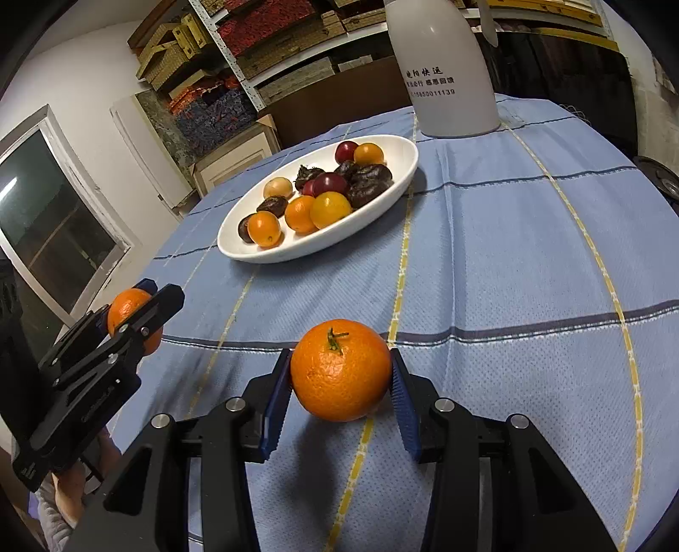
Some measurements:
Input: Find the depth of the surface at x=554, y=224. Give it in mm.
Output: I'd estimate 150 millimetres.
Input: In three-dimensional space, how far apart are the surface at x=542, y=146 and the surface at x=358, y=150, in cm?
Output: Somewhere around 24.0 centimetres.
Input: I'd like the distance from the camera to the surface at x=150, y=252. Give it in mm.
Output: It's 1169 millimetres away.
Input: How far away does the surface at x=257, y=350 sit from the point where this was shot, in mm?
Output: Approximately 195 millimetres.
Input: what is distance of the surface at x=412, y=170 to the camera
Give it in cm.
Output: It's about 21.2 centimetres away.
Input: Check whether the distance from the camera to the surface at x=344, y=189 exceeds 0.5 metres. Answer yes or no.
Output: no
